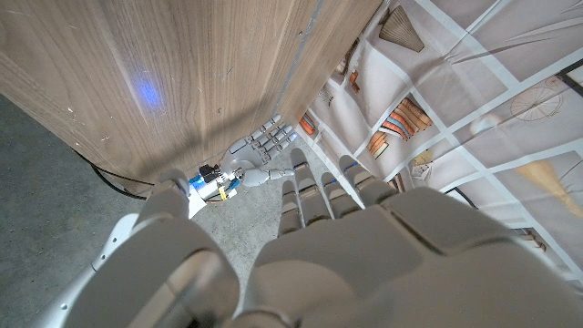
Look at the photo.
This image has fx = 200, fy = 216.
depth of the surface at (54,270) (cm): 64
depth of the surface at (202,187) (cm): 49
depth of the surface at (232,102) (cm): 50
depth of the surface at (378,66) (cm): 62
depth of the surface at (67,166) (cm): 74
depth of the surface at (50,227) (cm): 67
